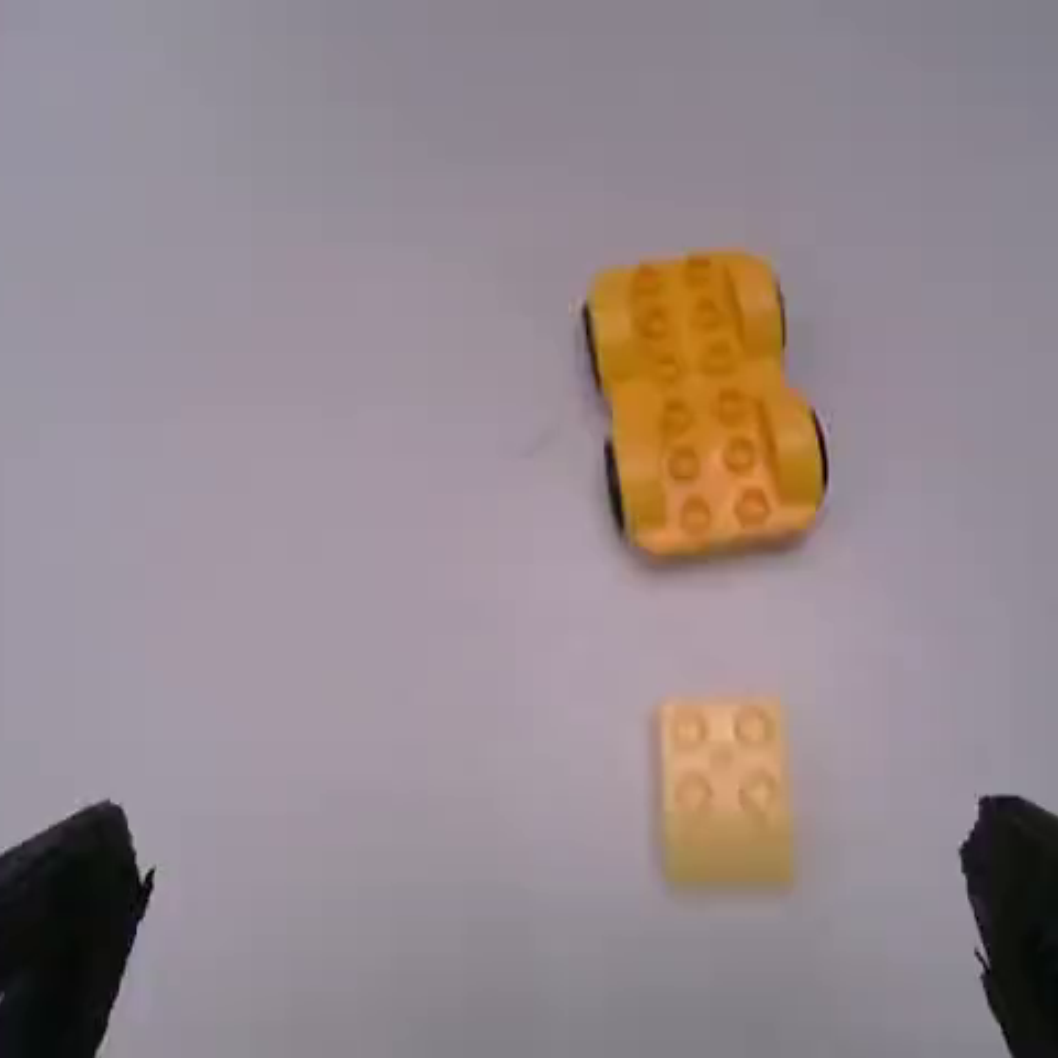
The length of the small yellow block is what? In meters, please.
0.048
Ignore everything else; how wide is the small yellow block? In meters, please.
0.032
